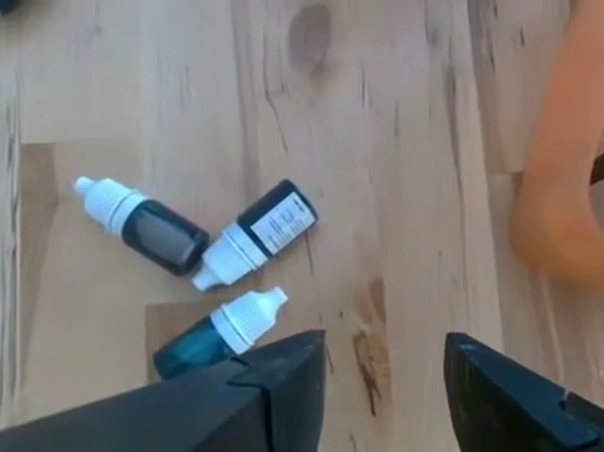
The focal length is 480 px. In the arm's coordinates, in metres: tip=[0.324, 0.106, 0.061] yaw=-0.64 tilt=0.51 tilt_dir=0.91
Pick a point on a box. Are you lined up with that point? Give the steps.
Box: at (574, 223)
Spot straight below the gripper: (374, 346)
Offset right in the image ≈ 0.052 m
Offset up in the image ≈ 0.034 m
Image right, in the arm's axes = (cos(yaw), sin(yaw)) = (cos(-0.64), sin(-0.64)) = (0.802, -0.597)
Image up, in the arm's axes = (-sin(yaw), cos(yaw)) = (0.597, 0.802)
Move = offset right · image right + offset up · image up = 0.052 · (0.802, -0.597) + 0.034 · (0.597, 0.802) = (0.062, -0.004) m
Goal = tip + move = (0.324, 0.106) + (0.062, -0.004) = (0.386, 0.102) m
Length of the move = √(0.062² + (-0.004)²) = 0.062 m
Lined up (within 0.02 m)? 0.062 ≥ 0.02, so no
